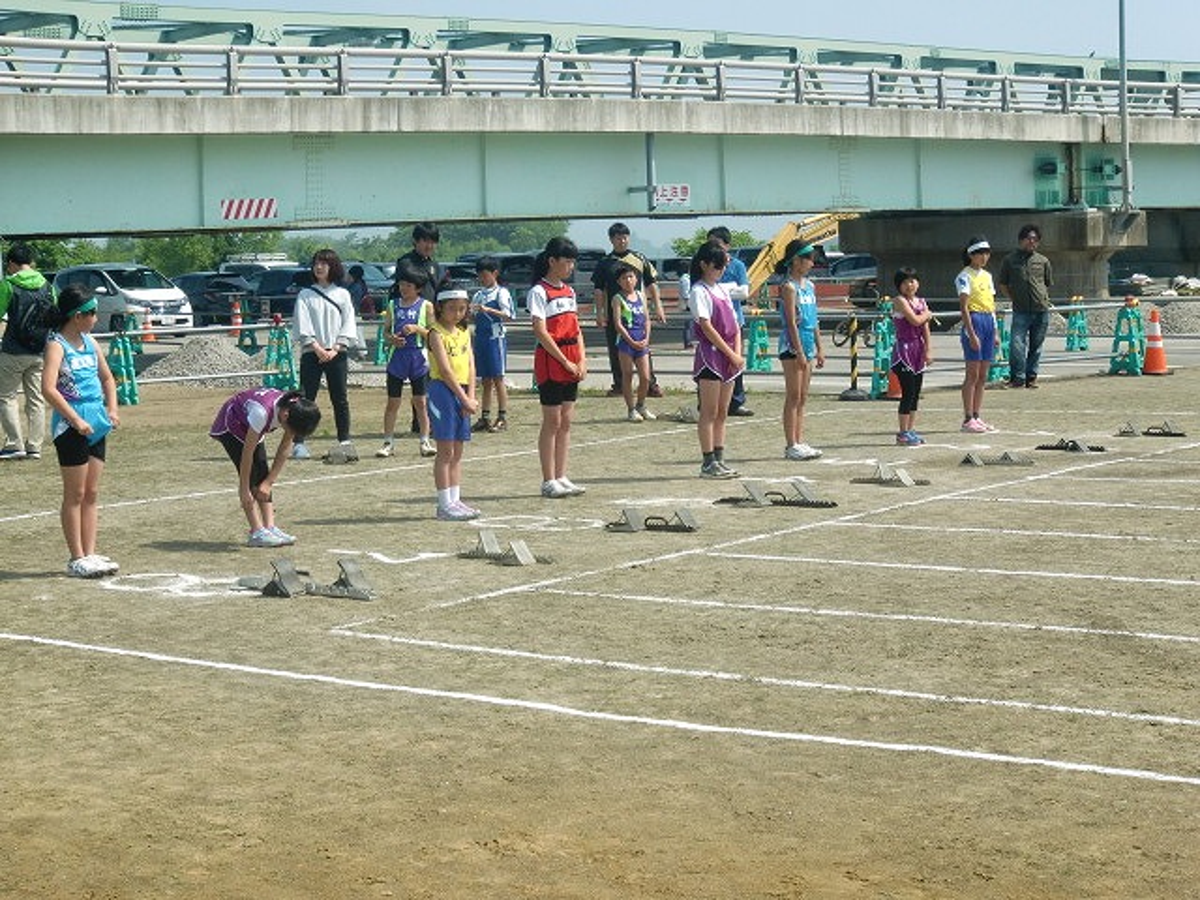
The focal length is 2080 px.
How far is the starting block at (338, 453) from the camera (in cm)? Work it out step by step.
Edges: (321, 458), (359, 455)
True span ≈ 33.7 cm
Apparent span = √((359 − 321)² + (458 − 455)²) = 38 px
Depth = focal length × true span ÷ apparent span = 2080 × 33.7 ÷ 38 = 1844.6 cm
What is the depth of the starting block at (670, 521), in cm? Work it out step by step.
Edges: (643, 521), (696, 521)
True span ≈ 35.6 cm
Apparent span = 696 − 643 = 53 px
Depth = focal length × true span ÷ apparent span = 2080 × 35.6 ÷ 53 = 1397.1 cm
